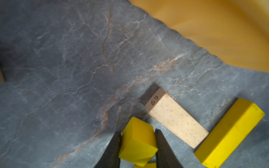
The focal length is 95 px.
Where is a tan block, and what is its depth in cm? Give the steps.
Pixel: (176, 118)
Endpoints: (167, 128), (184, 110)
Apparent span = √((184 − 167)² + (128 − 110)²) = 25 px
Actual span ≈ 2.4 cm
Distance = focal length × actual span / apparent span = 95 × 2.4 / 25 = 9.1 cm
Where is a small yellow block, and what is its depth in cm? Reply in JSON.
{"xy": [138, 141], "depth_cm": 7.1}
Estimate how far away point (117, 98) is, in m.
0.094
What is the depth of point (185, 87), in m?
0.103
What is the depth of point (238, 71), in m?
0.109
